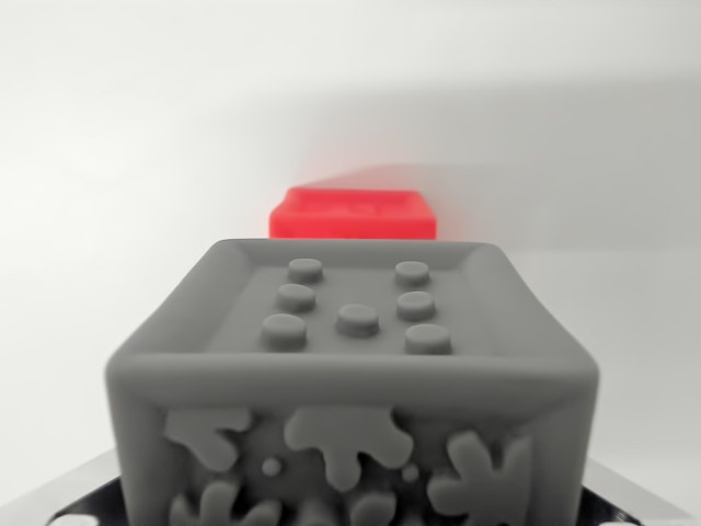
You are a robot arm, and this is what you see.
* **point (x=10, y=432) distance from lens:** 10 inches
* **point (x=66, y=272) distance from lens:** 9 inches
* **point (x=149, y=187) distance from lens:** 9 inches
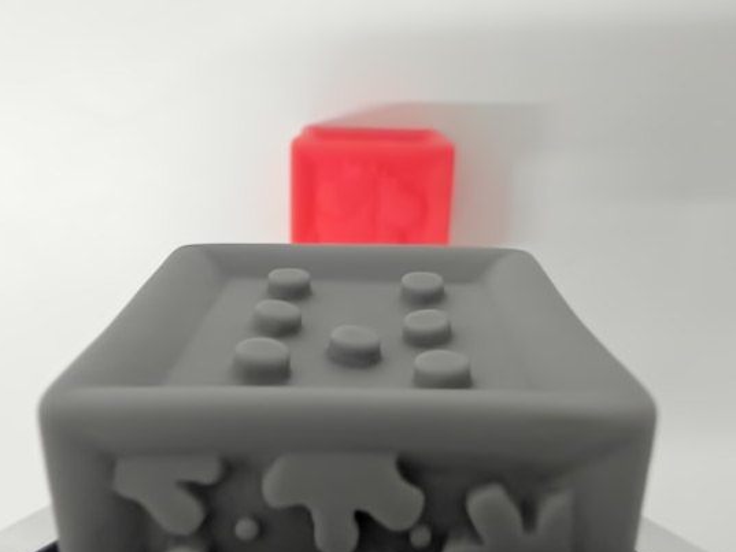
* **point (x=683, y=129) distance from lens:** 11 inches
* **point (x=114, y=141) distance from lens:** 11 inches
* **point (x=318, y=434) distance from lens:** 3 inches
